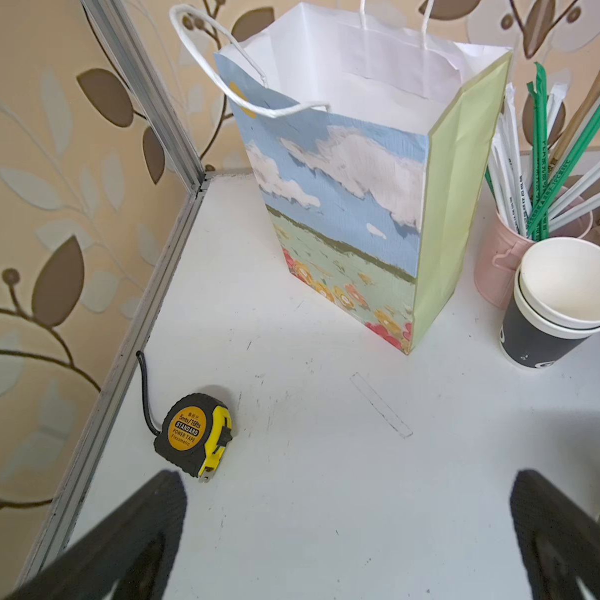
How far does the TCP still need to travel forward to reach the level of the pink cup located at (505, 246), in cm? 28.2 centimetres
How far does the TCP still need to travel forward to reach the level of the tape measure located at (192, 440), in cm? 18.8 centimetres
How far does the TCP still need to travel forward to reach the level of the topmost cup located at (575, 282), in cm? 21.0 centimetres
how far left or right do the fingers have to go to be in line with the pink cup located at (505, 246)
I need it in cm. Right: 17.1 centimetres
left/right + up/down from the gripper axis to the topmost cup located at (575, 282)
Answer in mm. Right: 205 millimetres / down: 32 millimetres
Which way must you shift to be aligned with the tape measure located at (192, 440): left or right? Left
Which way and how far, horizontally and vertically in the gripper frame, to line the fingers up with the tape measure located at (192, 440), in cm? Left: 15.9 centimetres / down: 18.7 centimetres
